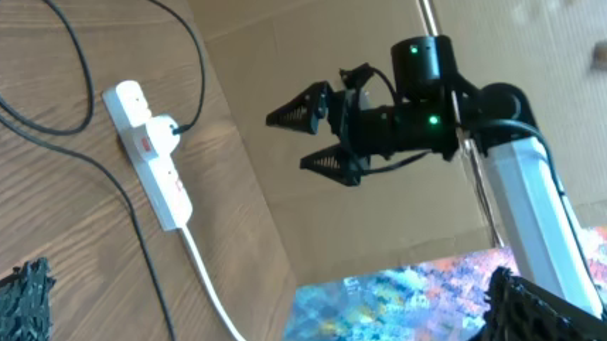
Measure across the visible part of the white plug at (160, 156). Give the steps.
Actual span ≈ 20.5 cm
Endpoints: (125, 81), (189, 219)
Span in the image = √((189 − 125)² + (219 − 81)²) = 152 px
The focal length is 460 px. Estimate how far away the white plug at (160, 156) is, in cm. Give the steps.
Distance = focal length × actual span ÷ span in the image = 460 × 20.5 ÷ 152 = 62.0 cm
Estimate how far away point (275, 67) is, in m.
0.94
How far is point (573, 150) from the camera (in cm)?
86.7
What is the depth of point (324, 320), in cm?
108.3
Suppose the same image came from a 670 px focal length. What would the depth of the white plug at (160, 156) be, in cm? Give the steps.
Distance = focal length × actual span ÷ span in the image = 670 × 20.5 ÷ 152 = 90.4 cm
